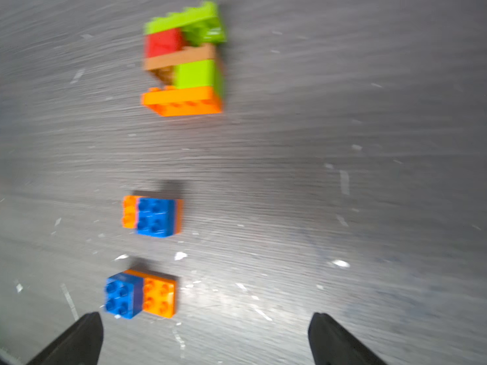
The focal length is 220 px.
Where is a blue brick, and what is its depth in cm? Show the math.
Location: (124, 285)
Endpoints: (105, 294), (142, 296)
Size in pixels = sqrt((142 - 105)^2 + (296 - 294)^2) = 37 px
Actual size: about 3.7 cm
Distance from the camera = focal length * actual size / size in pixels = 220 * 3.7 / 37 = 22.0 cm
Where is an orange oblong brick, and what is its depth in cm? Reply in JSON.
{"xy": [159, 288], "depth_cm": 21.6}
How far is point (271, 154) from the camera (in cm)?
18.5
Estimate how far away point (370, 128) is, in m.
0.157
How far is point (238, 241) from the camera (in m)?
0.197
